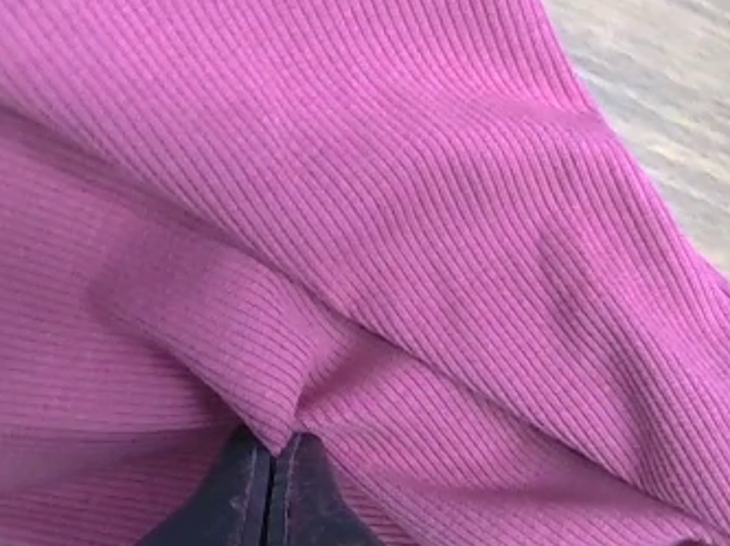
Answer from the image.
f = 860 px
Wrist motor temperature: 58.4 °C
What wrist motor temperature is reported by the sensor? 58.4 °C
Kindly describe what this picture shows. The picture shows a close view of a robotic gripper pinching a fold of pink ribbed fabric that lies over a pale, streaked surface.
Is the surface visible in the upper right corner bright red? No, the surface in the upper right corner is a pale greyish beige with a streaked appearance.
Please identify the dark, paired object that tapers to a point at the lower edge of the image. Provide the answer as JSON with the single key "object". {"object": "gripper fingers"}
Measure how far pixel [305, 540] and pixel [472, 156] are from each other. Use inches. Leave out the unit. 3
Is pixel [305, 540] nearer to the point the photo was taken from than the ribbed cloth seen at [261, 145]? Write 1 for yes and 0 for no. 1
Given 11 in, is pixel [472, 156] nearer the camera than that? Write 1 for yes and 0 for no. 1
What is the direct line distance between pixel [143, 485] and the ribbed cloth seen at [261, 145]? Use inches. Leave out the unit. 2
